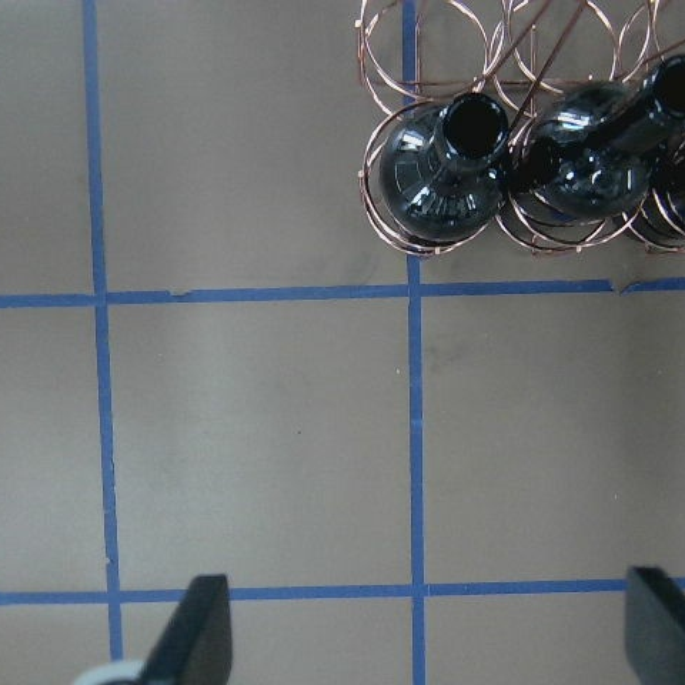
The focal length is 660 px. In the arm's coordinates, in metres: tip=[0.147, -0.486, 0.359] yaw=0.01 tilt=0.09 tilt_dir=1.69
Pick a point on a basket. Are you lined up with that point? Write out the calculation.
Basket: pixel (398, 43)
Going straight down, the gripper lands at: (396, 416)
Gap right in the picture ≈ 0.005 m
Gap up in the picture ≈ 0.286 m
Picture right, in the arm's axes = (cos(yaw), sin(yaw)) = (cos(0.01), sin(0.01)) = (1.000, 0.010)
Picture up, in the arm's axes = (-sin(yaw), cos(yaw)) = (-0.010, 1.000)
Move = gap right × picture right + gap up × picture up = 0.005 × (1.000, 0.010) + 0.286 × (-0.010, 1.000) = (0.002, 0.286) m
Target = tip + move = (0.147, -0.486) + (0.002, 0.286) = (0.149, -0.200) m
Length of the move = √(0.002² + 0.286²) = 0.286 m
Lined up (within 0.02 m)? 0.286 ≥ 0.02, so no
